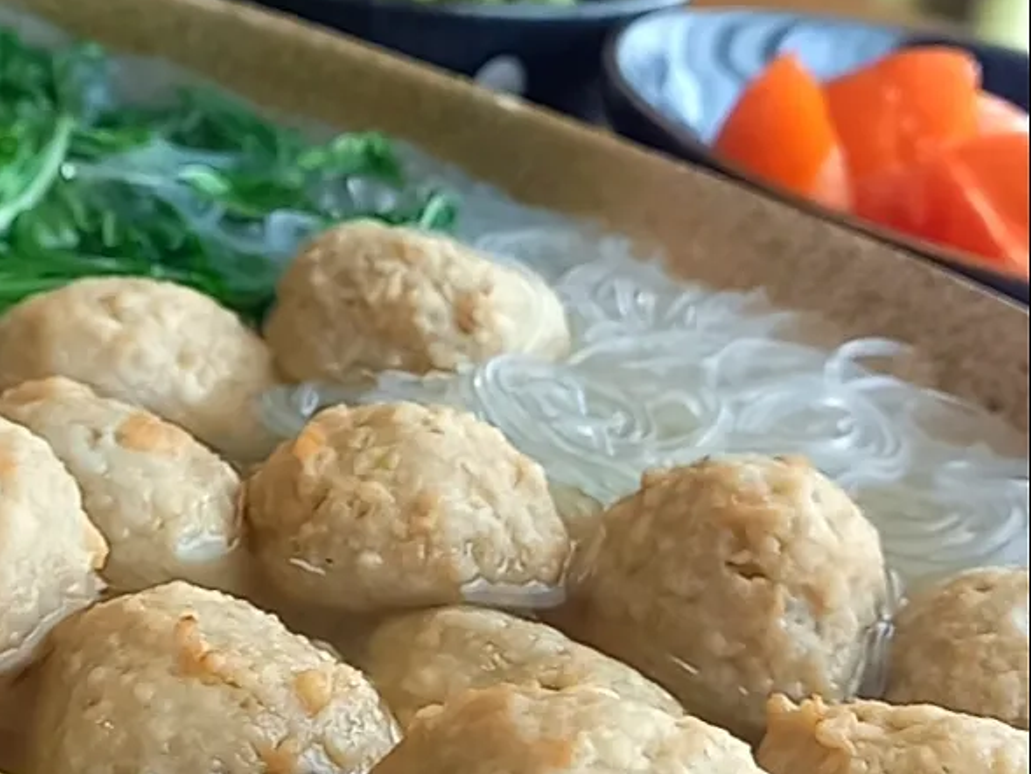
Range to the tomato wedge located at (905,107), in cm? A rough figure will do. 48 cm
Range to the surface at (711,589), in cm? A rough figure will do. 34 cm
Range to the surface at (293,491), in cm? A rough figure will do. 35 cm
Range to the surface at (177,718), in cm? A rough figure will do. 32 cm
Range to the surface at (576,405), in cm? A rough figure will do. 40 cm
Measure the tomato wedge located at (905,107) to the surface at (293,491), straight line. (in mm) 172 mm
